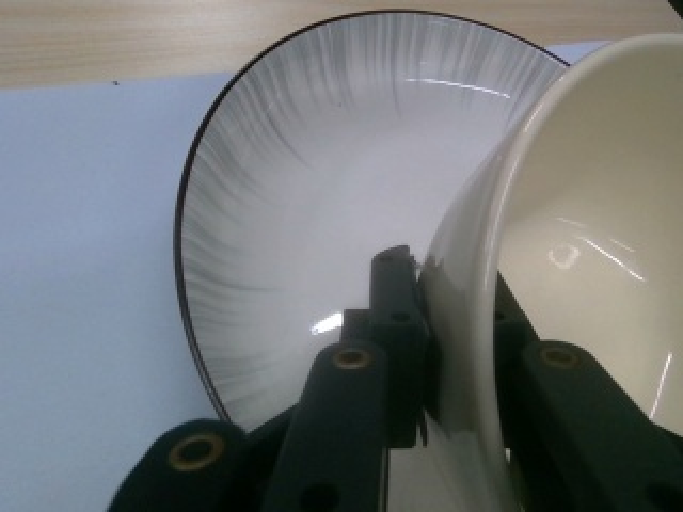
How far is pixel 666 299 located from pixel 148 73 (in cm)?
19.7

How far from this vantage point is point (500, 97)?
176mm

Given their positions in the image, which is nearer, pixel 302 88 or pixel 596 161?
pixel 596 161

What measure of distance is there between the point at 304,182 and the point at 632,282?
103mm

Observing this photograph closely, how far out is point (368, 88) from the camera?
0.163m

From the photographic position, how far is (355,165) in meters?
0.158

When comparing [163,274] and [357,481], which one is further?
[163,274]

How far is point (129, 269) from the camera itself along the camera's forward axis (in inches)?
5.13

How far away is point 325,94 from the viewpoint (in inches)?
6.09

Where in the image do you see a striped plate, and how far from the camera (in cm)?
[295,201], 14.4 cm

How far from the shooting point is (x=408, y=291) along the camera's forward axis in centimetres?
8.6

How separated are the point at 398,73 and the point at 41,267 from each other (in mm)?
126

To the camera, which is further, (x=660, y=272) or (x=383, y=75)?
(x=383, y=75)

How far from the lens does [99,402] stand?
0.381ft

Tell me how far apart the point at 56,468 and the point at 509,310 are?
105 mm

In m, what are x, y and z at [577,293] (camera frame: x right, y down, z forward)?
(0.068, 0.011, 0.127)

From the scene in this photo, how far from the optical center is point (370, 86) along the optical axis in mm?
164

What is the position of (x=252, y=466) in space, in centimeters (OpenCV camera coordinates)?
(-1.2, 2.8, 6.2)
